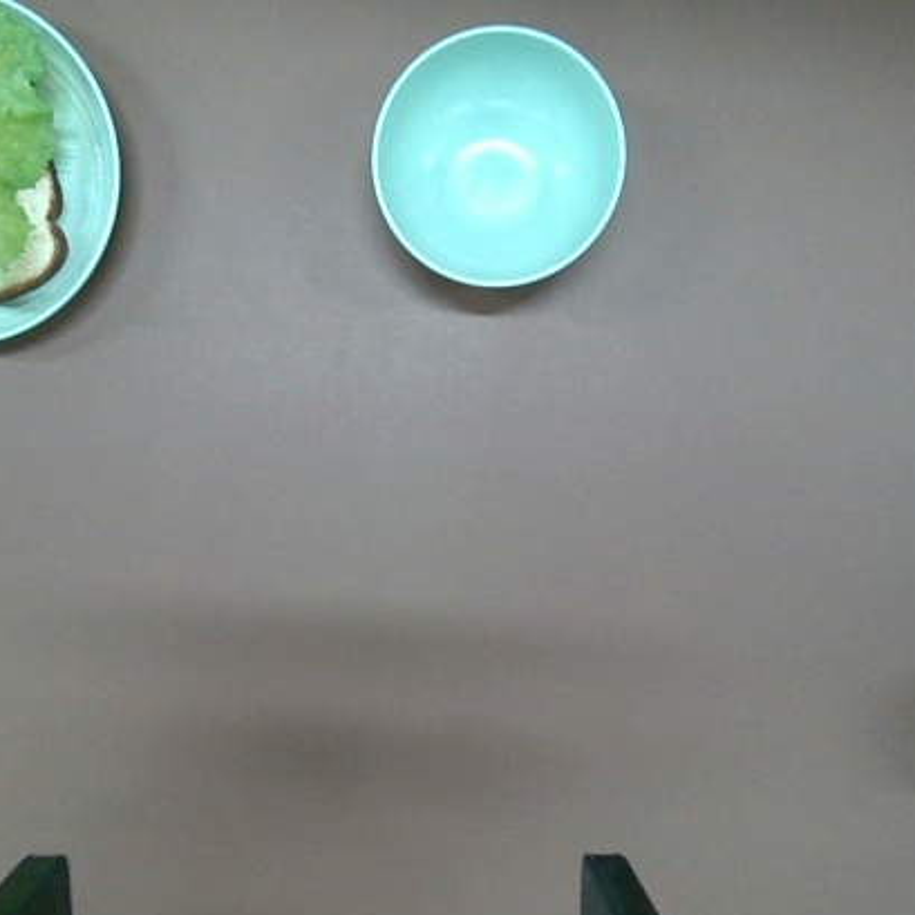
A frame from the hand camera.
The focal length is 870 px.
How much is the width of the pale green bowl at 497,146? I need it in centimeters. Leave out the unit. 13.4
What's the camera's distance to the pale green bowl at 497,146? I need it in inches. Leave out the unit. 19.6
